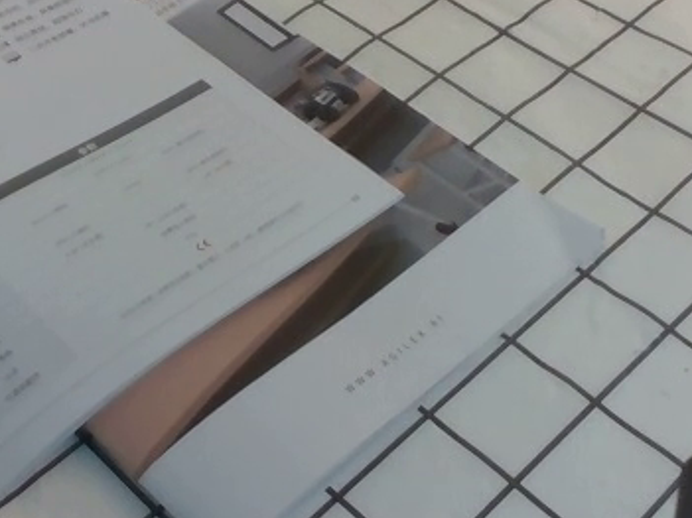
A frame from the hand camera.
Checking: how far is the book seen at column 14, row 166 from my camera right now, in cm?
around 50.5 cm

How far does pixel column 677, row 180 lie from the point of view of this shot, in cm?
around 52.8 cm

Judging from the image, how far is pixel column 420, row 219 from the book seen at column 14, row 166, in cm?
around 17.5 cm

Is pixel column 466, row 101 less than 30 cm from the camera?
nope

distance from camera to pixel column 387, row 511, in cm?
around 41.6 cm

